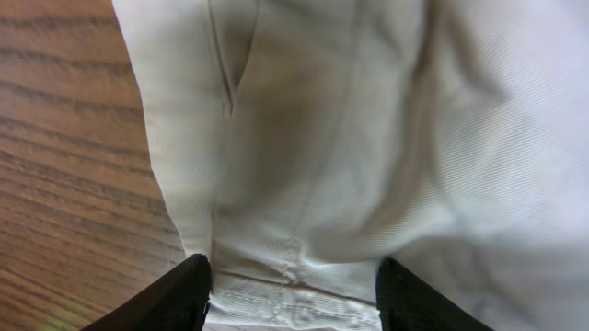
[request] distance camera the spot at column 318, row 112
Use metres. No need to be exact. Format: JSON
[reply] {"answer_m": 0.08}
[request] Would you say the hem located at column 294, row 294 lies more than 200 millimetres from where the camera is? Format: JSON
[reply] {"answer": false}
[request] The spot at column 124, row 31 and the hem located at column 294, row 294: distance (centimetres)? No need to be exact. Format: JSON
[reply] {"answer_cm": 10}
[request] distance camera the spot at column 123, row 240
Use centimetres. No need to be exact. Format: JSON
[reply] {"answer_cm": 11}
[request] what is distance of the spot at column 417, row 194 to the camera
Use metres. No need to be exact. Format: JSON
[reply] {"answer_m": 0.08}
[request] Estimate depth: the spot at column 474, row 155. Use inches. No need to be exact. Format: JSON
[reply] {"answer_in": 3}
